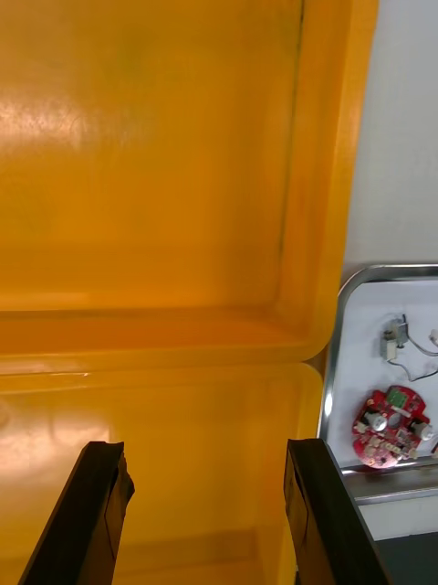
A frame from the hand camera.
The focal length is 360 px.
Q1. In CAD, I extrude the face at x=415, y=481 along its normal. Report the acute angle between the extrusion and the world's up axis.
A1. Around 72 deg

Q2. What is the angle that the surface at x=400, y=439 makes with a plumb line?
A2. Around 76 deg

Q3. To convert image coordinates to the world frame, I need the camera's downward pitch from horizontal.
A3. Around 69 deg

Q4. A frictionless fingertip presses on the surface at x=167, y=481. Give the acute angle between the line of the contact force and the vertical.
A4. Around 1 deg

